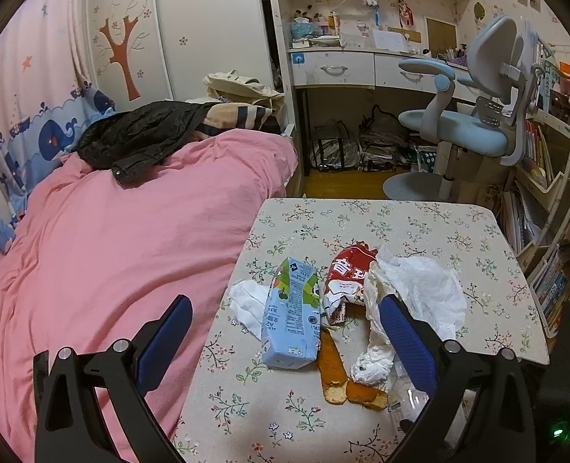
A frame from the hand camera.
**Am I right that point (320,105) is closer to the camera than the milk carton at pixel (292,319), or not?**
no

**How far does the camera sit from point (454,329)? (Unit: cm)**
Estimated at 21.8 cm.

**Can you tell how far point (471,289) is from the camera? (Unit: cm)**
Estimated at 25.9 cm.

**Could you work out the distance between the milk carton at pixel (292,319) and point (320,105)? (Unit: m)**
Just about 1.623 m.

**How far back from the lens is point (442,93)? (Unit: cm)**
Looks like 44.0 cm.

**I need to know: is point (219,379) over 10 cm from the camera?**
yes

